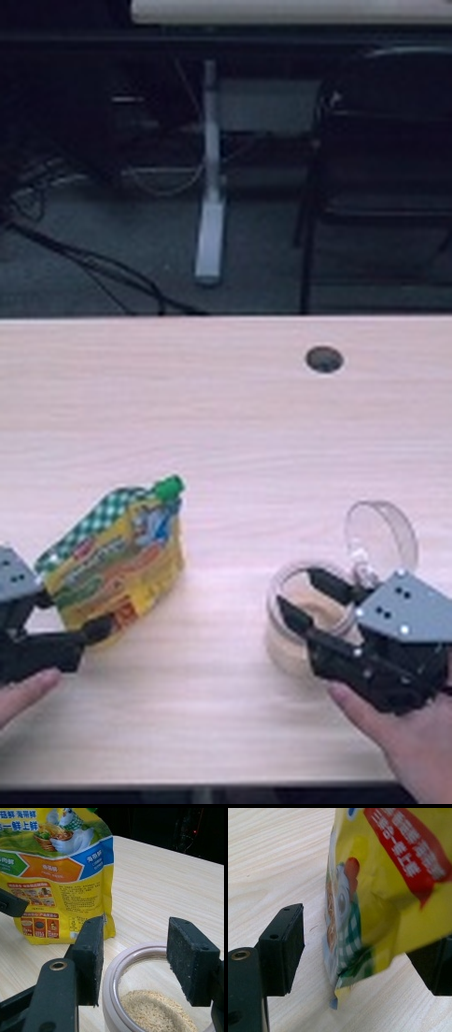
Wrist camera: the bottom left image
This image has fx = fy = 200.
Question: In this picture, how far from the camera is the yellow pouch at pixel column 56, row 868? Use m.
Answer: 0.215

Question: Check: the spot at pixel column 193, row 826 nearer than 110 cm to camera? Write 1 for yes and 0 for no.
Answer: 0

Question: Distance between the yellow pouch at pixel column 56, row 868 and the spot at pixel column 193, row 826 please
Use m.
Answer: 2.037

